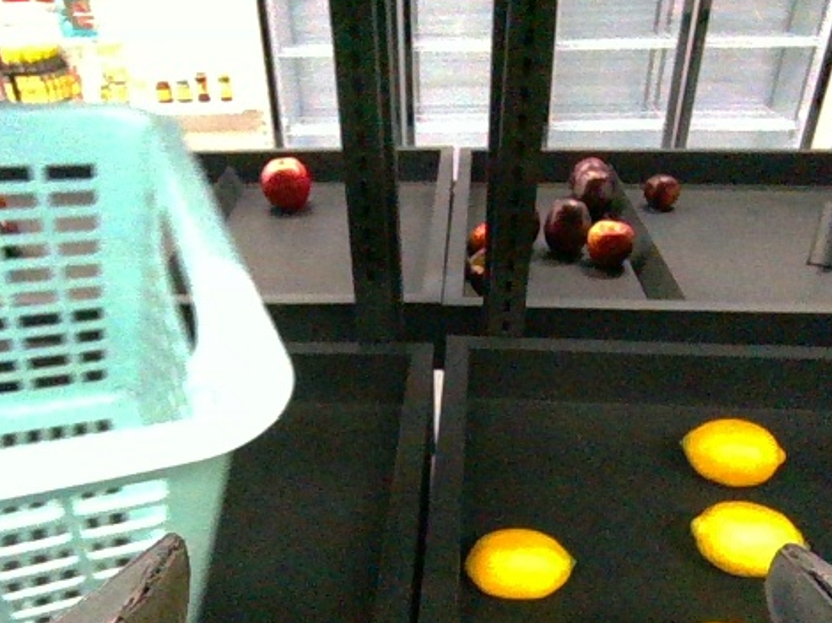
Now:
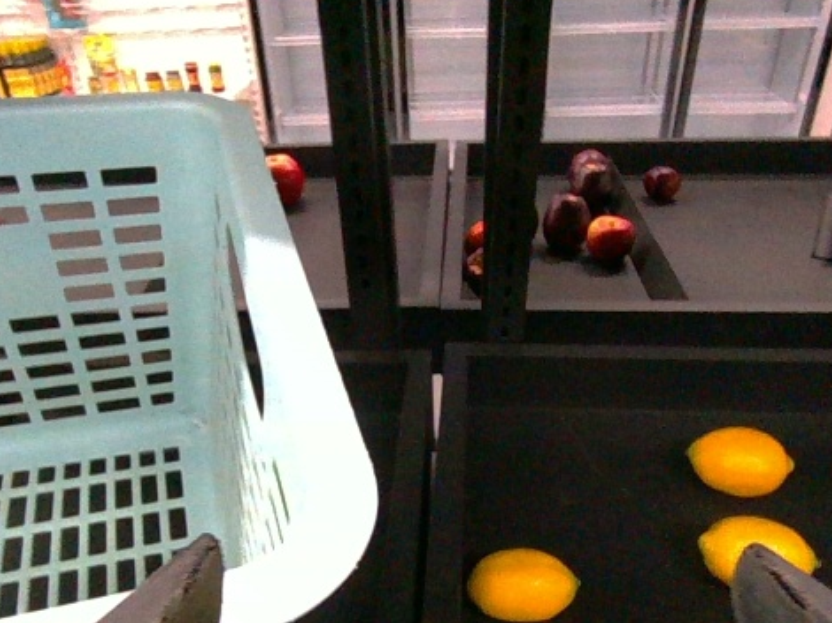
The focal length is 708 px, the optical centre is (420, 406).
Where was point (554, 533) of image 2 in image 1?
[551, 515]
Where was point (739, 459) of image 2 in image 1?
[732, 450]
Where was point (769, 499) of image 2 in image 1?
[760, 489]
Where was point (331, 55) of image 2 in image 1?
[342, 58]
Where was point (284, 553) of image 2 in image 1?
moved
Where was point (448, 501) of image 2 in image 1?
[448, 483]
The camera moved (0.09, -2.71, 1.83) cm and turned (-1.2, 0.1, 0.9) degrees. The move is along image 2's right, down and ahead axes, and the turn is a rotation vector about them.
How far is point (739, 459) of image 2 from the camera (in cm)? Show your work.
Match in image 1: (732, 450)
Lens distortion: small
Without the rotation = (732, 450) rotated by (1.2, -0.1, -0.9) degrees = (731, 430)
Disparity in y = 430 - 459 = -29 px
Pixels from centre = 430 - 406 = 24 px
Depth = (focal length * move down - pixels from centre * move ahead) / disparity = (708 * (-2.71) - 24 * 1.83) / (-29) = (-1918.68 - 43.92) / (-29) = -1962.6 / (-29) = 67.7 cm
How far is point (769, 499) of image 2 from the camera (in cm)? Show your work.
Match in image 1: (760, 489)
Lens distortion: small
Without the rotation = (760, 489) rotated by (1.2, -0.1, -0.9) degrees = (759, 469)
Disparity in y = 469 - 499 = -30 px
Pixels from centre = 469 - 406 = 63 px
Depth = (focal length * move down - pixels from centre * move ahead) / disparity = (708 * (-2.71) - 63 * 1.83) / (-30) = (-1918.68 - 115.29) / (-30) = -2033.97 / (-30) = 67.8 cm
